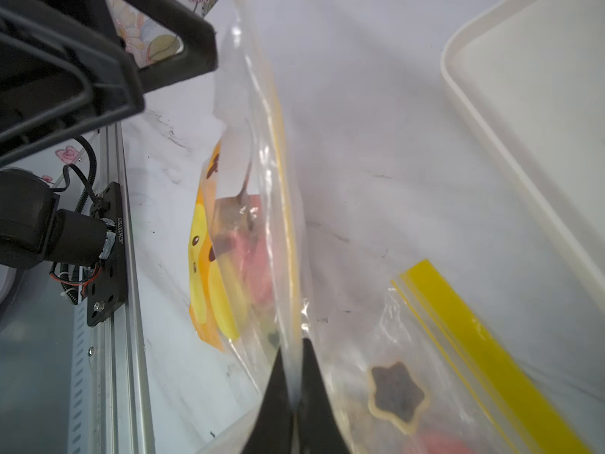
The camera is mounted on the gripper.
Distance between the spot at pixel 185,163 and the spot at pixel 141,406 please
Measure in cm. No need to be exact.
~25 cm

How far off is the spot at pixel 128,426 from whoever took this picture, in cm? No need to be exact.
~24 cm

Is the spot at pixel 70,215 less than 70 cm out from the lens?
yes

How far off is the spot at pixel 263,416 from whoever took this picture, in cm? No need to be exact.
~7 cm

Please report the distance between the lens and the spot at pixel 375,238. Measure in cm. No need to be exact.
~18 cm

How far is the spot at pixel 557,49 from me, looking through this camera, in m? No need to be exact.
~0.15 m

